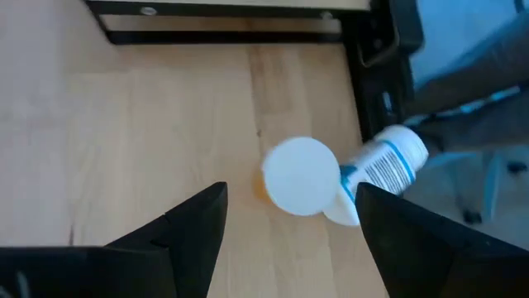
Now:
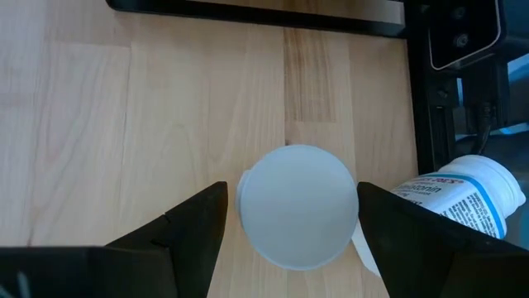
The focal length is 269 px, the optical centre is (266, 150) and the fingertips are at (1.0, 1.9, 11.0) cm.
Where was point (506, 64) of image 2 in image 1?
[408, 59]
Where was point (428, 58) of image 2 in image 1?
[359, 57]
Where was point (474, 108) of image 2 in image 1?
[394, 91]
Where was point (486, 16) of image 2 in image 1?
[389, 27]
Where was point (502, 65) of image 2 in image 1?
[405, 60]
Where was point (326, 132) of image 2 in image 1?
[289, 120]
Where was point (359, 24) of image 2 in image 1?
[306, 35]
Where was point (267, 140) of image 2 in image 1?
[243, 132]
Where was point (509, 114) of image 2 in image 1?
[415, 93]
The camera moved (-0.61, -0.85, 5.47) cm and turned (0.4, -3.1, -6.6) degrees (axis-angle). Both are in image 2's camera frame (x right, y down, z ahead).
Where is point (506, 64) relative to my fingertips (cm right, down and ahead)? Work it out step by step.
Match in image 1: (408, 59)
Lens distortion: small
With the camera's turn undone = (408, 59) rotated by (-0.4, 3.1, 6.6) degrees = (437, 76)
Parallax in x = 437 - 506 = -69 px
Pixels from centre = 437 - 266 = 171 px
Depth = (focal length × move right - pixels from centre × move ahead) / parallax = (269 × (-0.61) - 171 × 5.47) / (-69) = (-164.09 - 935.37) / (-69) = -1099.46 / (-69) = 15.9 cm
Right of the camera ≈ 14.4 cm
Down from the camera ≈ -5.2 cm
From the fingertips = (right, down, depth) - fingertips = (14.4, -5.2, 15.9) - (1.0, 1.9, 11.0) = (13.4, -7.1, 4.9) cm
Would the fingertips close on that exact spot? no
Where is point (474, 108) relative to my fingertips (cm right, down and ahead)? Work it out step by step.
Match in image 1: (394, 91)
Lens distortion: small
With the camera's turn undone = (394, 91) rotated by (-0.4, 3.1, 6.6) degrees = (418, 108)
Parallax in x = 418 - 474 = -56 px
Pixels from centre = 418 - 266 = 152 px
Depth = (focal length × move right - pixels from centre × move ahead) / parallax = (269 × (-0.61) - 152 × 5.47) / (-56) = (-164.09 - 831.44) / (-56) = -995.53 / (-56) = 17.8 cm
Right of the camera ≈ 14.0 cm
Down from the camera ≈ -2.9 cm
From the fingertips = (right, down, depth) - fingertips = (14.0, -2.9, 17.8) - (1.0, 1.9, 11.0) = (13.0, -4.8, 6.8) cm
Would the fingertips close on that exact spot? no
